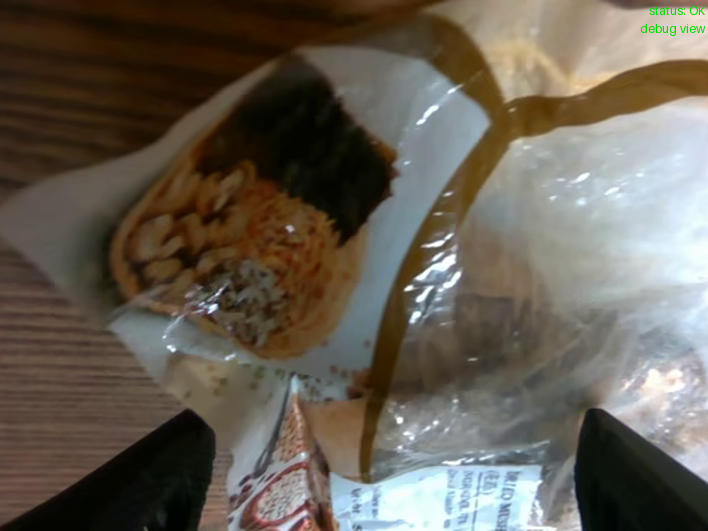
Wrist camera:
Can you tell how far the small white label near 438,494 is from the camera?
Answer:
About 8.6 cm from the camera.
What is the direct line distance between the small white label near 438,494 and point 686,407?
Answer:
Just about 5.6 cm.
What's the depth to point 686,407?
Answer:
Somewhere near 9.4 cm.
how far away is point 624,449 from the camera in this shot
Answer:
I'd say 7.1 cm.
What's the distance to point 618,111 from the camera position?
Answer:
About 7.0 cm from the camera.
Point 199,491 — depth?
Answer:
9.2 cm, roughly.
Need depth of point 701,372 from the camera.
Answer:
Point 701,372 sits about 9.1 cm away.
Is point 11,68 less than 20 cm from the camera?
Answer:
Yes.
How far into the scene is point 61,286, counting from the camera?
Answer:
Depth: 9.7 cm.
